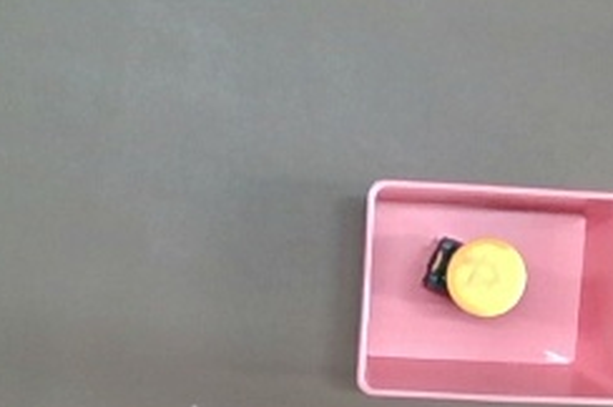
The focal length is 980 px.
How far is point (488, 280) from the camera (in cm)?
48.2
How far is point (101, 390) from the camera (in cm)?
56.1
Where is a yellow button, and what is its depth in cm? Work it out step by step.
Position in the image: (483, 270)
Edge pixels: (448, 278), (526, 278)
Apparent size = 526 − 448 = 78 px
Physical size ≈ 3.9 cm
Depth = focal length × physical size ÷ apparent size = 980 × 3.9 ÷ 78 = 49.0 cm
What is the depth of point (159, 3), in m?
0.543
